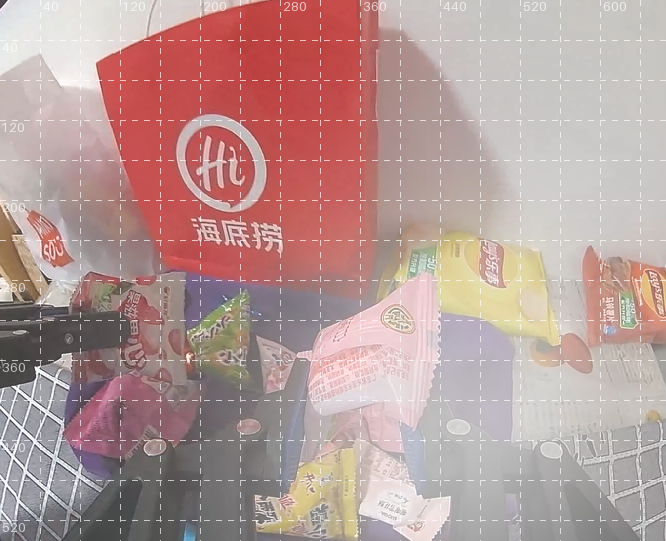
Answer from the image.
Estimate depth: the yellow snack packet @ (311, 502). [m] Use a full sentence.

Measured from the camera, the yellow snack packet @ (311, 502) is 0.139 meters away.

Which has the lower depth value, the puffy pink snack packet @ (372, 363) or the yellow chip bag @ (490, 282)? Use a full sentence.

Comparing how far the puffy pink snack packet @ (372, 363) and the yellow chip bag @ (490, 282) are from the camera, the nearer is the puffy pink snack packet.

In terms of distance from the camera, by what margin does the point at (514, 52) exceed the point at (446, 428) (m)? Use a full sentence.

The difference in camera distance, the point at (514, 52) minus the point at (446, 428), is 0.121 meters.

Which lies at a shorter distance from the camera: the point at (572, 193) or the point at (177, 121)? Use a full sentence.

Looking at the point at (572, 193) and the point at (177, 121), what sits nearer the lens is the point at (177, 121).

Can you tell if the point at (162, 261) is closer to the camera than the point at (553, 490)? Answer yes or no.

no

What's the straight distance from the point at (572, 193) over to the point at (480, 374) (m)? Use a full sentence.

Between the point at (572, 193) and the point at (480, 374), the distance is 0.229 meters.

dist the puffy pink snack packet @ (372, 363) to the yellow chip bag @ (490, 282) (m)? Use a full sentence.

Taking depth into account, the puffy pink snack packet @ (372, 363) and the yellow chip bag @ (490, 282) are 0.232 meters apart.

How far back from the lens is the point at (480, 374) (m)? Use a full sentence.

The estimated depth of the point at (480, 374) from the camera is 0.215 meters.

